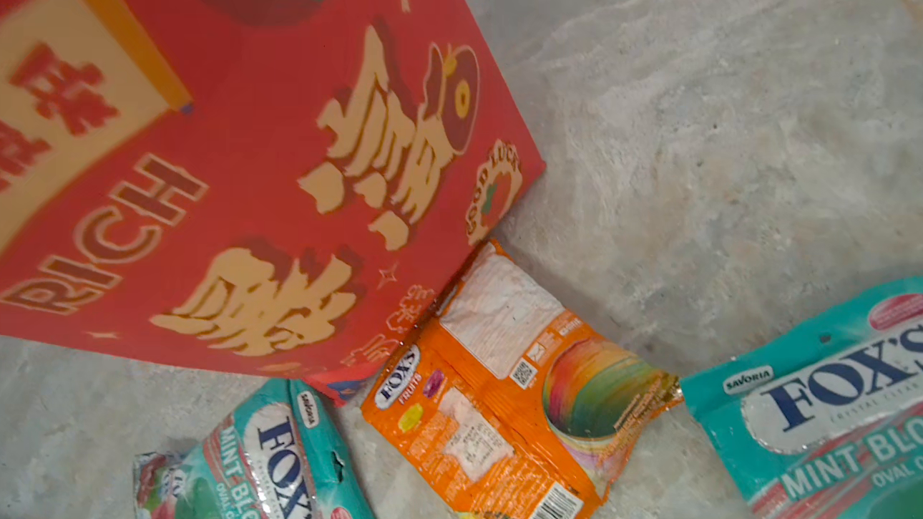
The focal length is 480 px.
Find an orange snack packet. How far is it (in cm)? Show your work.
Position in the image: (514, 405)
Endpoints: (448, 504), (583, 321)
Apparent span = √((583 − 448)² + (504 − 321)²) = 227 px
Actual span ≈ 11.7 cm
Depth = focal length × actual span ÷ apparent span = 480 × 11.7 ÷ 227 = 24.7 cm
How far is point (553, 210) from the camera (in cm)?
31.2
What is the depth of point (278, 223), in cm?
15.7
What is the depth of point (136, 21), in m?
0.10
